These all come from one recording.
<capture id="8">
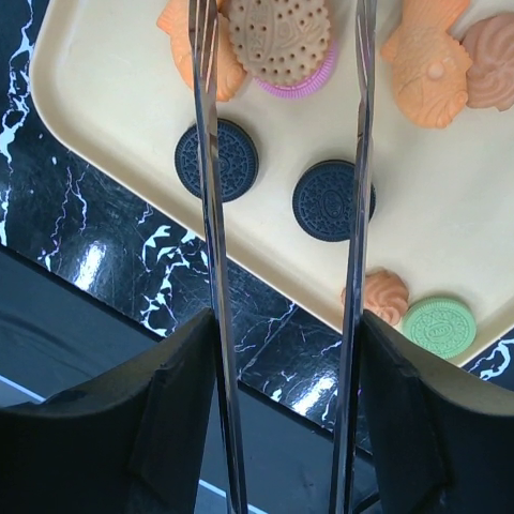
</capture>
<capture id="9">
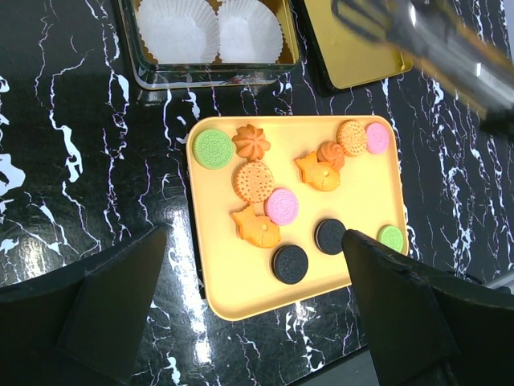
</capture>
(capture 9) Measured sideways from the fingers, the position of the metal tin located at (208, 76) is five centimetres to the left.
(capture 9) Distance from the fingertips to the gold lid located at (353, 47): forty centimetres.
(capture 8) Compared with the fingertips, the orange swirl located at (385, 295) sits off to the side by six centimetres to the right.
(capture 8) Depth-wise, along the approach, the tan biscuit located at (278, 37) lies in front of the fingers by twelve centimetres.
